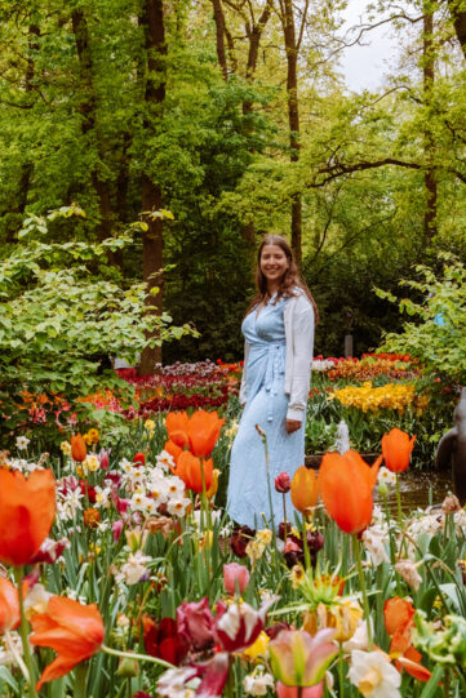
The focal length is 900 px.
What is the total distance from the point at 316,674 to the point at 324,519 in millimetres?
1540

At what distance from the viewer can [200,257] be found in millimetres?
20640

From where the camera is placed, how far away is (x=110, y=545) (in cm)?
212

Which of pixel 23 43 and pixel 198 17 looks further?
pixel 198 17

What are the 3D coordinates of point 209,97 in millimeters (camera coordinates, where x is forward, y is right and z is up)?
(16897, -446, 4832)

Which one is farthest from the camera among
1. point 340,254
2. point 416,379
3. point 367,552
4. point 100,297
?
point 340,254

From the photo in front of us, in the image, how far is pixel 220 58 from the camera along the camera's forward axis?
22.6 metres

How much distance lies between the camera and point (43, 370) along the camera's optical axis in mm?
5416

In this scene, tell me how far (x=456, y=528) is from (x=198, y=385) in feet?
31.2

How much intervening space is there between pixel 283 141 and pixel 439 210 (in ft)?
12.9

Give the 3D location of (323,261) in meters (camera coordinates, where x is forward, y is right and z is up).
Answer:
(21.39, 2.17, 2.12)

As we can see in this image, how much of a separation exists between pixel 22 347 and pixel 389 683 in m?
4.38

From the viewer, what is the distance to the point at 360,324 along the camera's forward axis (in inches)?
776

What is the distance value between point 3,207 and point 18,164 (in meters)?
1.51

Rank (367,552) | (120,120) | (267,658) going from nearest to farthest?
(267,658) → (367,552) → (120,120)

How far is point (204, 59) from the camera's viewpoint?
17568mm

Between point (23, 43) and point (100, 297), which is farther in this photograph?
point (23, 43)

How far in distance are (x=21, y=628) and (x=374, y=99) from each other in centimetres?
1539

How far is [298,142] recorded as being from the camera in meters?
20.5

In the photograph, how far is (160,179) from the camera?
50.1ft

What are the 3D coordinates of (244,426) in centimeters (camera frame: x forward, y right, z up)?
(486, 6, -41)

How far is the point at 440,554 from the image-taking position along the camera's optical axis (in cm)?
223
